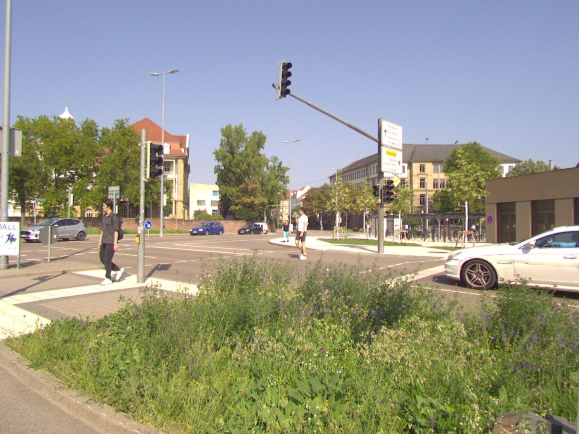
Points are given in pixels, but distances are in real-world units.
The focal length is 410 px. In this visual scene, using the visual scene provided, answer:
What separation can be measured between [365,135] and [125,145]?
5689cm

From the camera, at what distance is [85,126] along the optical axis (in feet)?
225

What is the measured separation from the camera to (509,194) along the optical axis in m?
29.5

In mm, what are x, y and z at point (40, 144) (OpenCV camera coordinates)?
(-45179, -12847, 71151)

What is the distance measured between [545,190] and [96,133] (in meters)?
65.9

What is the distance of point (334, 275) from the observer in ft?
36.0

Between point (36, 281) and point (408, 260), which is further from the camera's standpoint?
point (408, 260)

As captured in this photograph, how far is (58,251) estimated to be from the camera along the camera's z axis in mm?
18362

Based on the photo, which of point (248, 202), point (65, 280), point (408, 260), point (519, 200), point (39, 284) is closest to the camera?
point (39, 284)

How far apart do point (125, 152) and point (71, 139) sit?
845 centimetres

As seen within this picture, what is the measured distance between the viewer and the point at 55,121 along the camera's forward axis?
6712cm

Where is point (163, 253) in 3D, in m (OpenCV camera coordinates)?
(-5.41, 1.53, 17.36)

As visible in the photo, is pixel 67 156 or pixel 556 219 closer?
pixel 556 219

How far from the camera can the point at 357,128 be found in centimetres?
1768

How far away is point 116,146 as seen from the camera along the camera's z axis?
64638 mm

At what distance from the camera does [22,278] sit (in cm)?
987

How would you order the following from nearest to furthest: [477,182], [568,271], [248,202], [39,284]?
[568,271] → [39,284] → [477,182] → [248,202]

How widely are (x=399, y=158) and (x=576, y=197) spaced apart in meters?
12.1

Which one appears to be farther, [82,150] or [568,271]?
[82,150]

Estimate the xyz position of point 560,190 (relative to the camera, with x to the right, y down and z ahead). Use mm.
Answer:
(15971, -1577, 25798)

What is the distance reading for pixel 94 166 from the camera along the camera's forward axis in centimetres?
6968

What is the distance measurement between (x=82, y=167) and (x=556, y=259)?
6885 centimetres

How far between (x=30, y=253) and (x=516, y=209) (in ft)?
95.3
